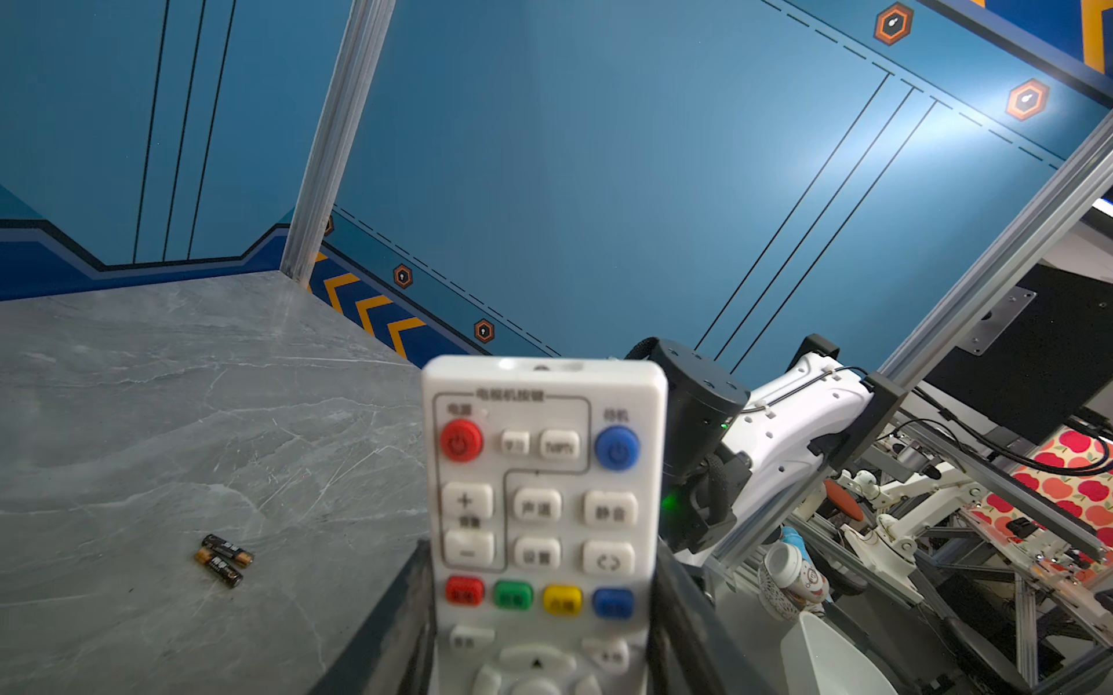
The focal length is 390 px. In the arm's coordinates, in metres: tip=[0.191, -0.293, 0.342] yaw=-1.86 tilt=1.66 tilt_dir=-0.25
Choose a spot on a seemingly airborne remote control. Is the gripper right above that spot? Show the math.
Seemingly airborne remote control: pixel (542, 432)
Going straight down, the gripper lands: below the picture
Offset right in the picture ≈ -0.018 m
Offset up in the picture ≈ -0.004 m
Picture right, in the arm's axes = (cos(yaw), sin(yaw)) = (cos(-1.86), sin(-1.86)) = (-0.285, -0.958)
Picture up, in the arm's axes = (-sin(yaw), cos(yaw)) = (0.958, -0.285)
Move = offset right · picture right + offset up · picture up = -0.018 · (-0.285, -0.958) + (-0.004) · (0.958, -0.285) = (0.001, 0.018) m
New position = tip + move = (0.191, -0.293) + (0.001, 0.018) = (0.192, -0.275) m
Distance to move = √(0.001² + 0.018²) = 0.018 m
Lined up (within 0.02 m)? 0.018 < 0.02, so yes
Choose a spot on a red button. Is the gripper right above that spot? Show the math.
Red button: pixel (461, 438)
Going straight down, the gripper lands: below the picture
Offset right in the picture ≈ -0.032 m
Offset up in the picture ≈ -0.004 m
Picture right, in the arm's axes = (cos(yaw), sin(yaw)) = (cos(-1.86), sin(-1.86)) = (-0.285, -0.958)
Picture up, in the arm's axes = (-sin(yaw), cos(yaw)) = (0.958, -0.285)
Move = offset right · picture right + offset up · picture up = -0.032 · (-0.285, -0.958) + (-0.004) · (0.958, -0.285) = (0.005, 0.032) m
New position = tip + move = (0.191, -0.293) + (0.005, 0.032) = (0.196, -0.261) m
Distance to move = √(0.005² + 0.032²) = 0.032 m
Lined up (within 0.02 m)? 0.032 ≥ 0.02, so no
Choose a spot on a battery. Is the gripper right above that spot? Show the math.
Battery: pixel (229, 551)
Going straight down, the gripper lands: below the picture
Offset right in the picture ≈ -0.141 m
Offset up in the picture ≈ 0.196 m
Picture right, in the arm's axes = (cos(yaw), sin(yaw)) = (cos(-1.86), sin(-1.86)) = (-0.285, -0.958)
Picture up, in the arm's axes = (-sin(yaw), cos(yaw)) = (0.958, -0.285)
Move = offset right · picture right + offset up · picture up = -0.141 · (-0.285, -0.958) + 0.196 · (0.958, -0.285) = (0.228, 0.079) m
New position = tip + move = (0.191, -0.293) + (0.228, 0.079) = (0.419, -0.214) m
Distance to move = √(0.228² + 0.079²) = 0.241 m
Lined up (within 0.02 m)? 0.241 ≥ 0.02, so no
